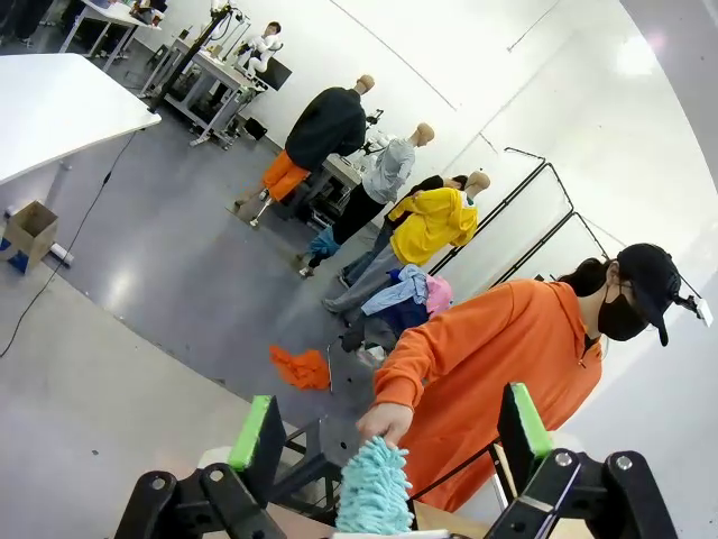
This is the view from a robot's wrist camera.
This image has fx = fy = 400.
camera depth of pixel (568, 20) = 4.10 meters
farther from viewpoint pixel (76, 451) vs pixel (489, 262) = pixel (489, 262)
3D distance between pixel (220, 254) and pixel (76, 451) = 1.87 meters
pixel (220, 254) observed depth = 2.77 meters
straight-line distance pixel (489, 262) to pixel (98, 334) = 3.06 meters
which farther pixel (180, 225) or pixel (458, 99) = pixel (458, 99)
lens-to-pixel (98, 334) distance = 1.54 meters
